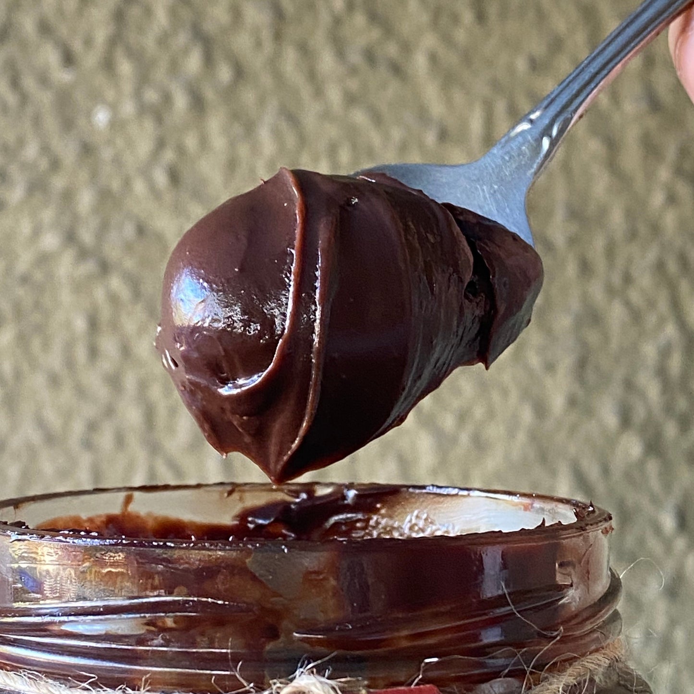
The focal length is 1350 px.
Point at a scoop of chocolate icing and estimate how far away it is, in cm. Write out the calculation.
Position in the image: (332, 313)
Edge pixels: (165, 366), (531, 249)
Apparent size = sqrt((531 - 165)^2 + (366 - 249)^2) = 384 px
Actual size: about 4.8 cm
Depth = focal length * actual size / apparent size = 1350 * 4.8 / 384 = 16.9 cm
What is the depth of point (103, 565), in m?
0.149
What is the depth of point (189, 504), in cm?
20.9
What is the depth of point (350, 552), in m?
0.145
